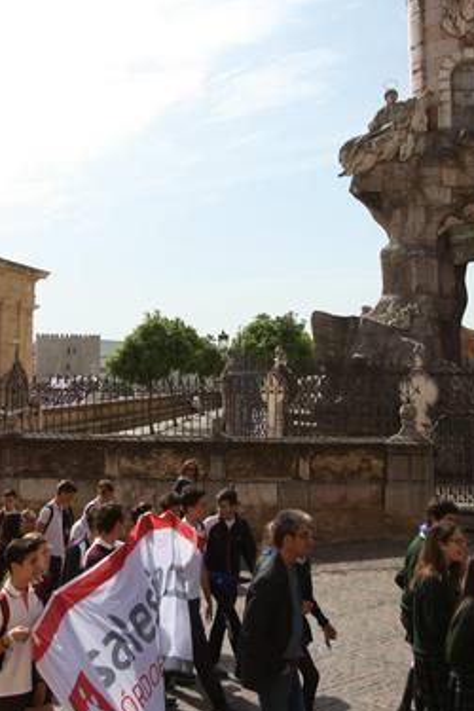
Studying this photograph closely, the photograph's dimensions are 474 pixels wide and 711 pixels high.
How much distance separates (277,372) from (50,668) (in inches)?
531

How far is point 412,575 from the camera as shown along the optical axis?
7.85 m

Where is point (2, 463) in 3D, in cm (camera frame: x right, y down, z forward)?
(-376, 170, 1643)

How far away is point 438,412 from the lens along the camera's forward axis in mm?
20135

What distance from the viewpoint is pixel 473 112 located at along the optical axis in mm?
26867

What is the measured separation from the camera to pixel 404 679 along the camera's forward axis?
9384mm

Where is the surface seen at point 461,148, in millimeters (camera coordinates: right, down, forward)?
(5799, -5367, 26122)

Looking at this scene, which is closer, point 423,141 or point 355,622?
point 355,622

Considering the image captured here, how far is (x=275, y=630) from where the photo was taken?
6.40 m

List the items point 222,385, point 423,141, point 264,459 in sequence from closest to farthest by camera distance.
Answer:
1. point 264,459
2. point 222,385
3. point 423,141

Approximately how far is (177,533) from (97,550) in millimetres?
840

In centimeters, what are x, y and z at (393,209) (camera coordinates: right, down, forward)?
(413, -390, 2687)

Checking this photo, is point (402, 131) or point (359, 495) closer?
point (359, 495)

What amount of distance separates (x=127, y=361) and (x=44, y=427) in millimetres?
46853

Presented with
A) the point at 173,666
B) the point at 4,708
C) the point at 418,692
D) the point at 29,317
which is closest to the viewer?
the point at 4,708

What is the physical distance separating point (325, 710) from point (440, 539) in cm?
259

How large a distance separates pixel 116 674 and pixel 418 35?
24.0 meters

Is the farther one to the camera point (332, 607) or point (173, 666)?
point (332, 607)

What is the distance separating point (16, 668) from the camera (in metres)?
6.11

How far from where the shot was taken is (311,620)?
11490 mm

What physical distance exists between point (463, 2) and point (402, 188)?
17.8ft

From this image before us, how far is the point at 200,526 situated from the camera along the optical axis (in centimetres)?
954

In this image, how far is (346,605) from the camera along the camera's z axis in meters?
12.3
